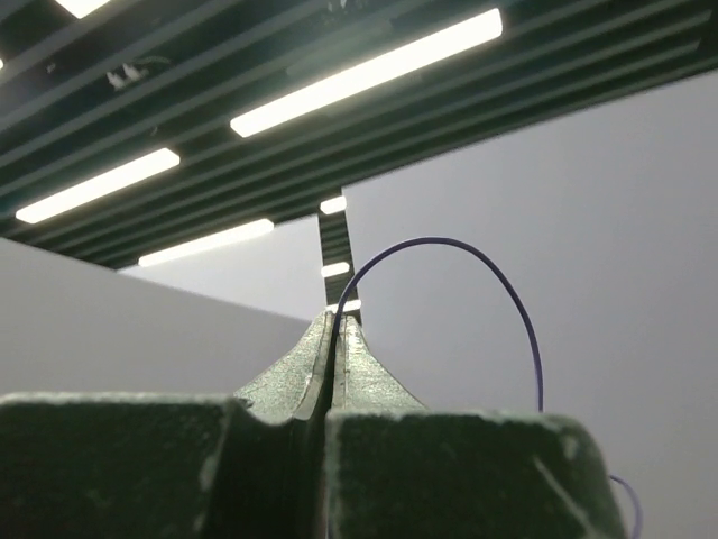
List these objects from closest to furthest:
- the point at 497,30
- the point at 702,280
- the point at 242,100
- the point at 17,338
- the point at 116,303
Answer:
the point at 17,338
the point at 116,303
the point at 702,280
the point at 497,30
the point at 242,100

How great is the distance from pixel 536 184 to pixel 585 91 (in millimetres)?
1403

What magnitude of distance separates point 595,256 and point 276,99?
4.569 ft

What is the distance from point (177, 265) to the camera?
95.3cm

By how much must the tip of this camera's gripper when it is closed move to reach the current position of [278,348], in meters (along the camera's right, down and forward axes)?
(-0.119, 0.103, 0.546)

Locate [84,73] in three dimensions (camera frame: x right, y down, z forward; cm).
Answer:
(-105.3, -76.7, 167.6)

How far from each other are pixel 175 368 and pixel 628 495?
0.68m

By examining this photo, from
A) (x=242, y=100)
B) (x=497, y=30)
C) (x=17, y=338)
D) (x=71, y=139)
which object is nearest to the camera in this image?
(x=17, y=338)

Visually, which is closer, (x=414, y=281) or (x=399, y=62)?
(x=414, y=281)

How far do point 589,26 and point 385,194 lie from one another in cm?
130.9

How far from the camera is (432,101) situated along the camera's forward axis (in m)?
1.96

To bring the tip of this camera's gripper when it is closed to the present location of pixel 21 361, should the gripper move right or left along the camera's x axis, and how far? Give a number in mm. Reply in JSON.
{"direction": "left", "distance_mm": 272}

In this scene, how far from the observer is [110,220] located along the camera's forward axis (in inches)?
101.70

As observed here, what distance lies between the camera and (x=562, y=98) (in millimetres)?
1896

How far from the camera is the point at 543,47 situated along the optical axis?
166.4 cm

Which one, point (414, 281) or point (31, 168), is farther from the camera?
point (31, 168)

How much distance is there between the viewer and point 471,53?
1.74 metres

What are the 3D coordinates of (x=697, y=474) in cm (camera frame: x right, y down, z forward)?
(49.5, 29.4, 63.4)

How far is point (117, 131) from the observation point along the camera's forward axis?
191.5 cm

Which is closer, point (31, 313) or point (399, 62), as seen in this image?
point (31, 313)

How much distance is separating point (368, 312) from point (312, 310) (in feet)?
0.35

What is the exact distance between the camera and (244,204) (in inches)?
97.74

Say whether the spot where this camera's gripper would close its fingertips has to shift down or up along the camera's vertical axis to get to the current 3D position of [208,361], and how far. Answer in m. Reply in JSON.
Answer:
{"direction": "down", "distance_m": 0.093}

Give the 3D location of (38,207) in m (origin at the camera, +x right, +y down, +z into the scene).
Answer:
(-1.697, -0.347, 2.311)

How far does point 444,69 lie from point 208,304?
63.34 inches

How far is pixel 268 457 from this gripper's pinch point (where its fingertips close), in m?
0.10

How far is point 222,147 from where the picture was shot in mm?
2045
